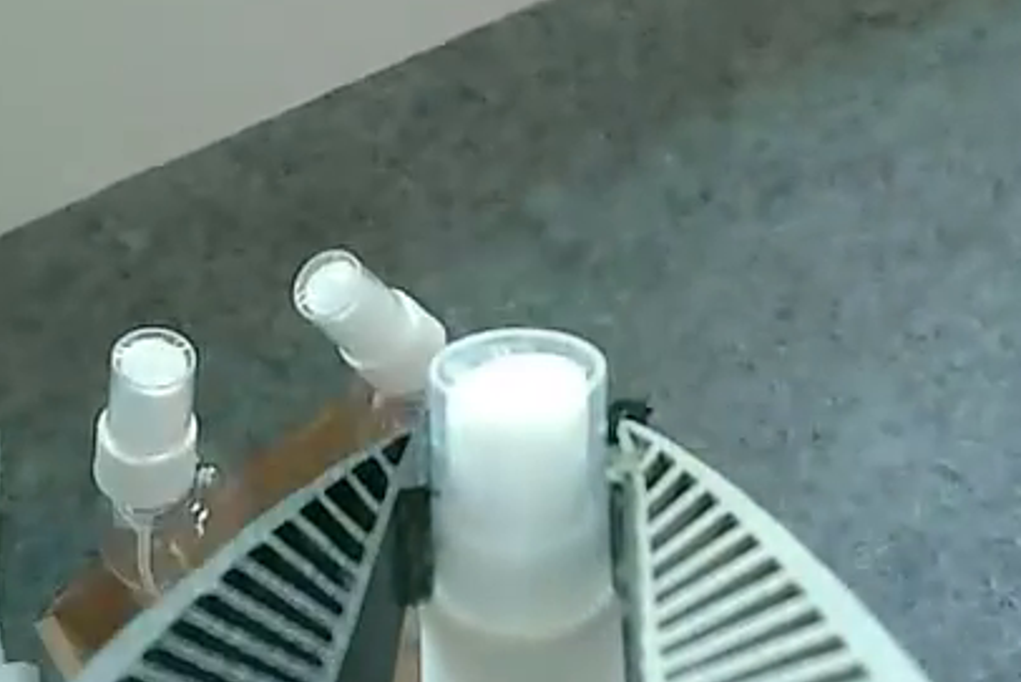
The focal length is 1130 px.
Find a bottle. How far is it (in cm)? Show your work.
Position in the image: (152, 476)
Edge pixels: (93, 470), (196, 460)
Size in pixels = sqrt((196 - 93)^2 + (470 - 460)^2) = 103 px
True size: about 2.3 cm
Distance = focal length * true size / size in pixels = 1130 * 2.3 / 103 = 25.2 cm
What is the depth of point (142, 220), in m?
0.462
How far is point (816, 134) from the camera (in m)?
0.472
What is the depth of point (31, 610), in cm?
36.2
